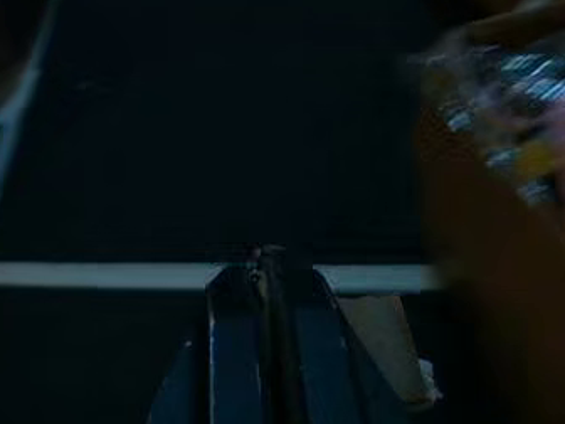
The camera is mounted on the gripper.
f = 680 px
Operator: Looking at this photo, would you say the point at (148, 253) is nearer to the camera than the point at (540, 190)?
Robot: no
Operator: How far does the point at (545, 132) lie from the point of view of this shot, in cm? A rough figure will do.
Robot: approx. 57 centimetres
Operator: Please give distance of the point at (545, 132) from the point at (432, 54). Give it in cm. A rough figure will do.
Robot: approx. 13 centimetres
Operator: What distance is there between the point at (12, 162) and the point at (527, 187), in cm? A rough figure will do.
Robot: approx. 79 centimetres
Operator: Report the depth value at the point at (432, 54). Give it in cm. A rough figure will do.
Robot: approx. 64 centimetres
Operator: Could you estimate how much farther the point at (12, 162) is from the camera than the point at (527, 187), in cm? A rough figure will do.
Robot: approx. 48 centimetres
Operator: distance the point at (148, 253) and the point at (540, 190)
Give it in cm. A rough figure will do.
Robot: approx. 54 centimetres
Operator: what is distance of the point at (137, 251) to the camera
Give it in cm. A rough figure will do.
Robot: approx. 95 centimetres
